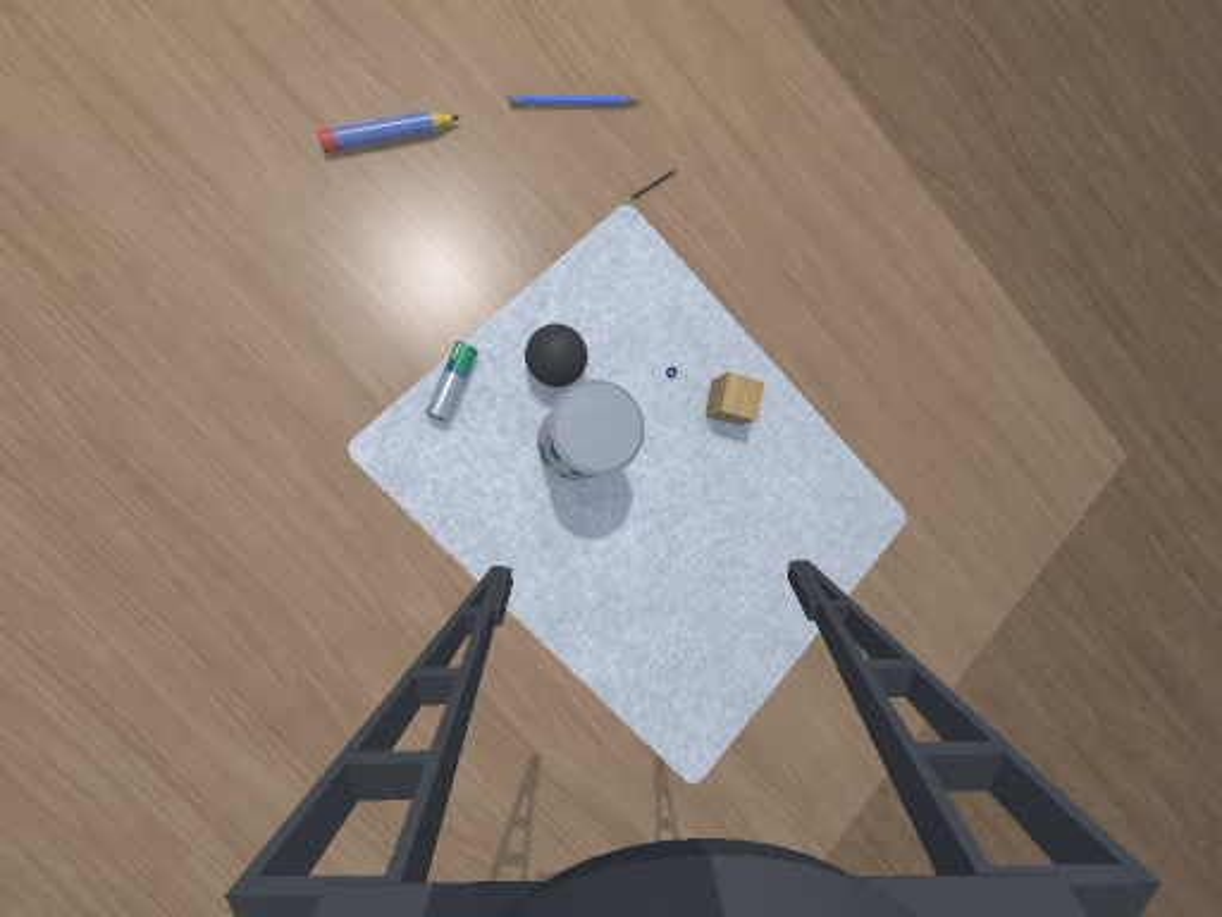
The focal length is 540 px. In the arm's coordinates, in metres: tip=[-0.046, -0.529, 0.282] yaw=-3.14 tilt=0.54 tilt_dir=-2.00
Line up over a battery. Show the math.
Battery: at (452, 380)
Where the gripper would land: (540, 522)
Offset right in the picture ≈ -0.078 m
Offset up in the picture ≈ 0.127 m
Picture right, in the arm's axes = (cos(yaw), sin(yaw)) = (cos(-3.14), sin(-3.14)) = (-1.000, -0.002)
Picture up, in the arm's axes = (-sin(yaw), cos(yaw)) = (0.002, -1.000)
Move = offset right × picture right + offset up × picture up = -0.078 × (-1.000, -0.002) + 0.127 × (0.002, -1.000) = (0.078, -0.127) m
Target = tip + move = (-0.046, -0.529) + (0.078, -0.127) = (0.032, -0.656) m
Distance to move = √(0.078² + (-0.127)²) = 0.149 m
Lined up to begin with (within 0.02 m)? 0.149 ≥ 0.02, so no
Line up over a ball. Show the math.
Ball: at (557, 354)
Where the gripper would land: (540, 522)
Offset right in the picture ≈ 0.010 m
Offset up in the picture ≈ 0.145 m
Picture right, in the arm's axes = (cos(yaw), sin(yaw)) = (cos(-3.14), sin(-3.14)) = (-1.000, -0.002)
Picture up, in the arm's axes = (-sin(yaw), cos(yaw)) = (0.002, -1.000)
Move = offset right × picture right + offset up × picture up = 0.010 × (-1.000, -0.002) + 0.145 × (0.002, -1.000) = (-0.010, -0.145) m
Target = tip + move = (-0.046, -0.529) + (-0.010, -0.145) = (-0.056, -0.674) m
Distance to move = √((-0.010)² + (-0.145)²) = 0.145 m
Lined up to begin with (within 0.02 m)? 0.145 ≥ 0.02, so no
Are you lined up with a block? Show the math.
Block: at (733, 399)
Where the gripper would land: (540, 522)
Offset right in the picture ≈ 0.181 m
Offset up in the picture ≈ 0.113 m
Picture right, in the arm's axes = (cos(yaw), sin(yaw)) = (cos(-3.14), sin(-3.14)) = (-1.000, -0.002)
Picture up, in the arm's axes = (-sin(yaw), cos(yaw)) = (0.002, -1.000)
Move = offset right × picture right + offset up × picture up = 0.181 × (-1.000, -0.002) + 0.113 × (0.002, -1.000) = (-0.181, -0.113) m
Target = tip + move = (-0.046, -0.529) + (-0.181, -0.113) = (-0.227, -0.642) m
Distance to move = √((-0.181)² + (-0.113)²) = 0.213 m
Lined up (within 0.02 m)? 0.213 ≥ 0.02, so no
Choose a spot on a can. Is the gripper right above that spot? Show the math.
Can: at (590, 431)
Where the gripper would land: (540, 522)
Offset right in the picture ≈ 0.027 m
Offset up in the picture ≈ 0.073 m
Picture right, in the arm's axes = (cos(yaw), sin(yaw)) = (cos(-3.14), sin(-3.14)) = (-1.000, -0.002)
Picture up, in the arm's axes = (-sin(yaw), cos(yaw)) = (0.002, -1.000)
Move = offset right × picture right + offset up × picture up = 0.027 × (-1.000, -0.002) + 0.073 × (0.002, -1.000) = (-0.027, -0.073) m
Target = tip + move = (-0.046, -0.529) + (-0.027, -0.073) = (-0.073, -0.602) m
Distance to move = √((-0.027)² + (-0.073)²) = 0.078 m
Lined up (within 0.02 m)? 0.078 ≥ 0.02, so no
